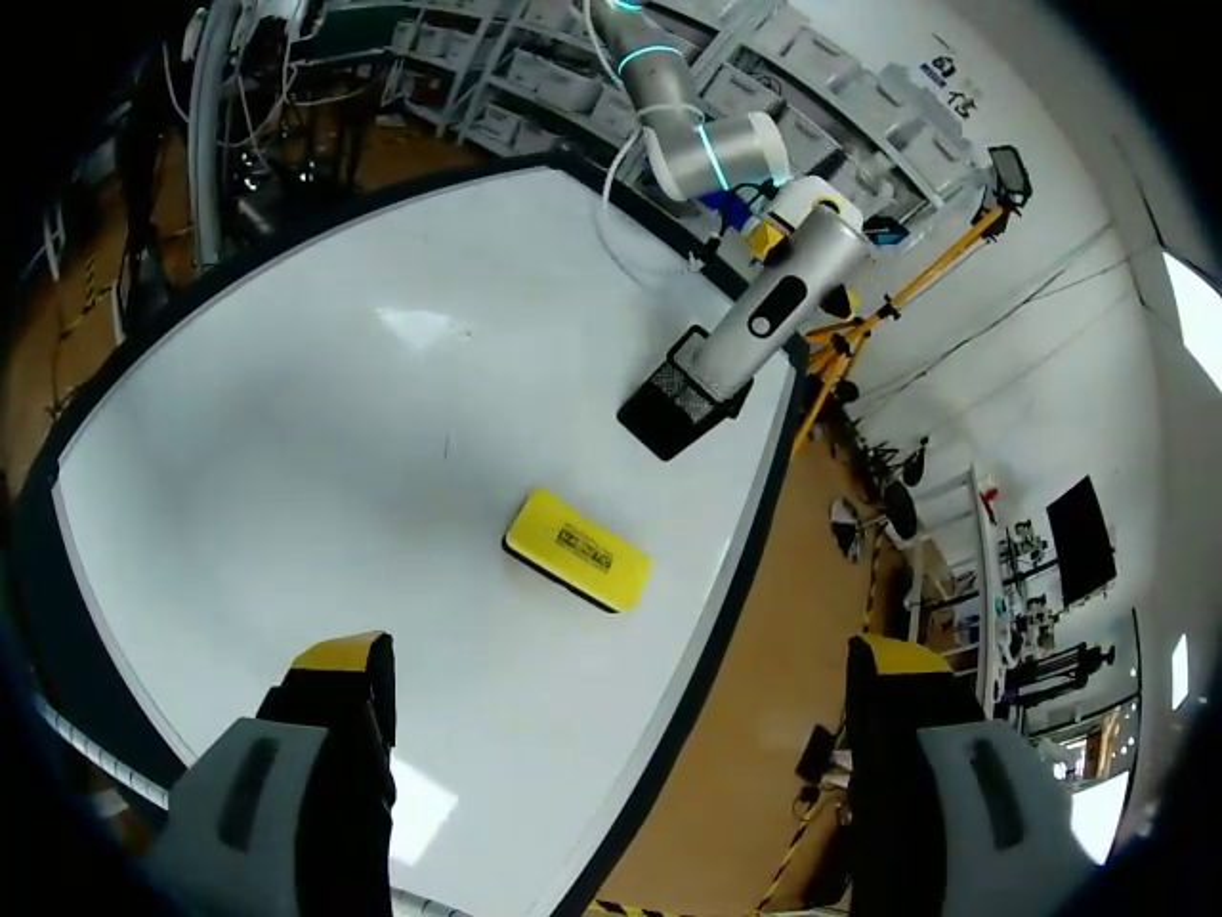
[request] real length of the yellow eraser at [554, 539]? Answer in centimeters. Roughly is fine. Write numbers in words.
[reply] eleven centimetres
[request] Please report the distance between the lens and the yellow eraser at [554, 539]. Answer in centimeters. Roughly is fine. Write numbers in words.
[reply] twenty-eight centimetres
